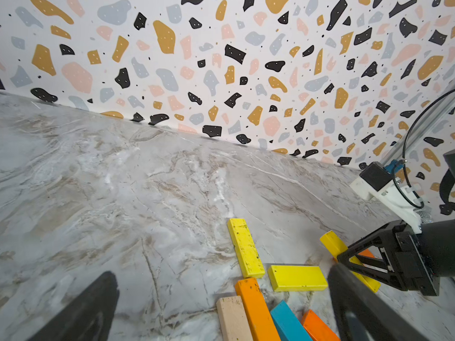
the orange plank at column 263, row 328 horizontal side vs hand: Right
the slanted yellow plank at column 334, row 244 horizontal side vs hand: Right
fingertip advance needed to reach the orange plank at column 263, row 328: 7 centimetres
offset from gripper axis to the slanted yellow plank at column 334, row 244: Right by 19 centimetres and down by 18 centimetres
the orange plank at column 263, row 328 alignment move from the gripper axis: Right by 6 centimetres and down by 18 centimetres
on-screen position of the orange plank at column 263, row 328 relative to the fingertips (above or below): Below
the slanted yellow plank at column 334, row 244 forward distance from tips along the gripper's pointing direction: 18 centimetres
